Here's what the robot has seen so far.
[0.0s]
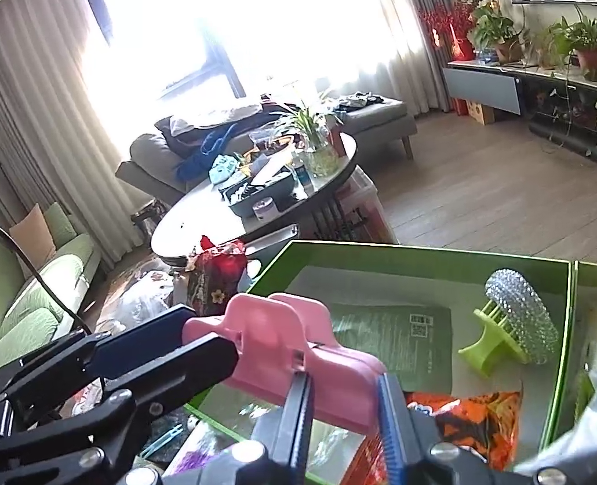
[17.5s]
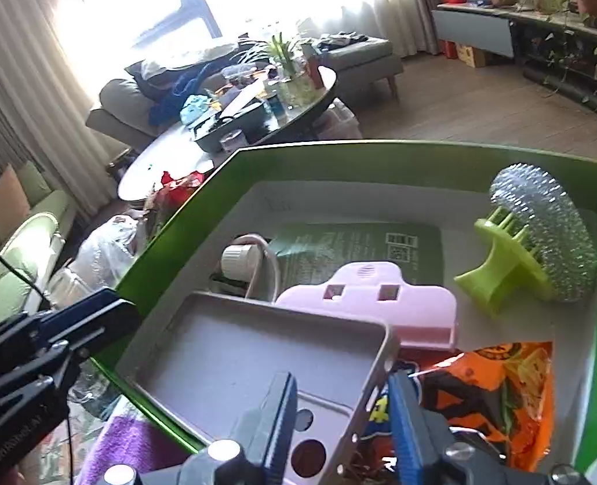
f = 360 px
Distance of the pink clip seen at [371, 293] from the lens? about 0.16m
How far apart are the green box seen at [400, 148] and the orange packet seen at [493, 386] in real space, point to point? about 0.14m
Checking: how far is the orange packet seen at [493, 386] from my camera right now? about 0.11m
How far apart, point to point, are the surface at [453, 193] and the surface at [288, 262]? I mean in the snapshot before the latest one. about 1.21m
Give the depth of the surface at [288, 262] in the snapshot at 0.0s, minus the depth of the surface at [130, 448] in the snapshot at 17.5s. 0.16m
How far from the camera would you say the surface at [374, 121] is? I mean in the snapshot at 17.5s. about 1.50m
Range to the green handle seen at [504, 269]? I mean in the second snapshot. about 0.14m
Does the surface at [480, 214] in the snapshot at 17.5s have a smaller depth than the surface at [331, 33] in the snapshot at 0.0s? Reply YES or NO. YES
